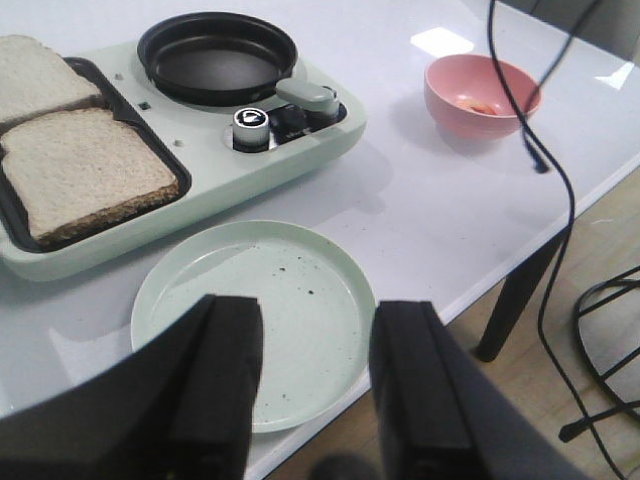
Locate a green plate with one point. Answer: x=301, y=290
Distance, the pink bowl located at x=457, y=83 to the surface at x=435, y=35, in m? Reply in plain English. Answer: Close to 0.208 m.
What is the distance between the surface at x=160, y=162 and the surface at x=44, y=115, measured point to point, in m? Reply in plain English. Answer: Just about 0.117 m.
